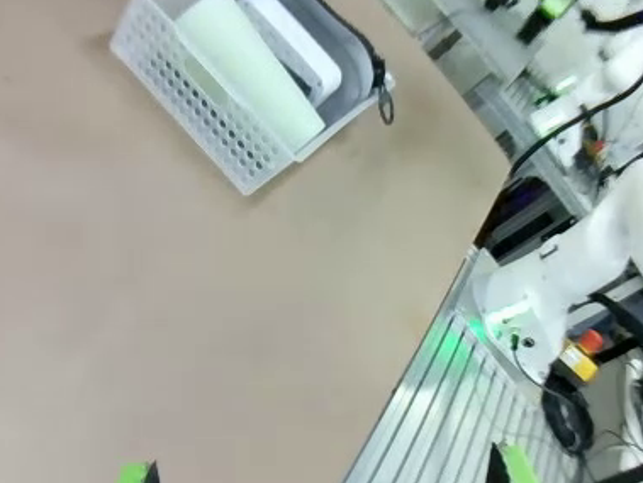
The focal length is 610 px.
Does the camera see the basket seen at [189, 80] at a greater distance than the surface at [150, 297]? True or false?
true
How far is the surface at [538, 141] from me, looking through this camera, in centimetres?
219.4 centimetres
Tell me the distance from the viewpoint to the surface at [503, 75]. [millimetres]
2110 millimetres
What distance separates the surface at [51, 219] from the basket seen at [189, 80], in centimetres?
18.3 centimetres
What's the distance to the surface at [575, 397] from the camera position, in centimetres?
108.4 centimetres
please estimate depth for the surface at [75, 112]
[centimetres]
46.8 centimetres
